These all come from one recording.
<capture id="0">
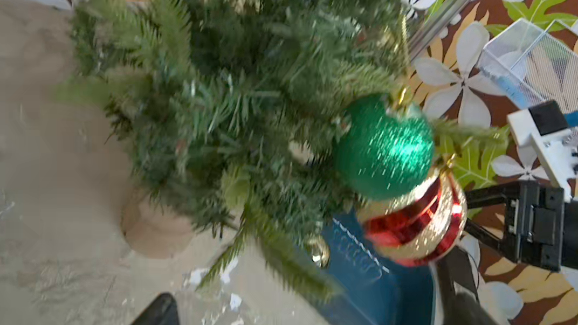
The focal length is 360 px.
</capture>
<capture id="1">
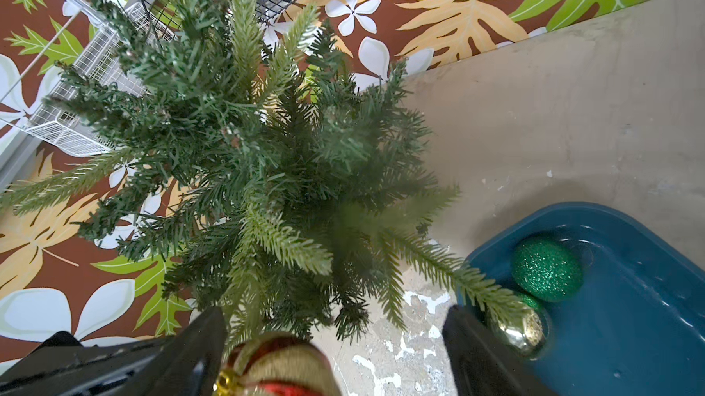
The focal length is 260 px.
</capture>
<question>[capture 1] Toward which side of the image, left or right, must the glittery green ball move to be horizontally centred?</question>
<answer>left</answer>
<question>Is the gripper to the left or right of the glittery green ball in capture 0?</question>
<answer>left</answer>
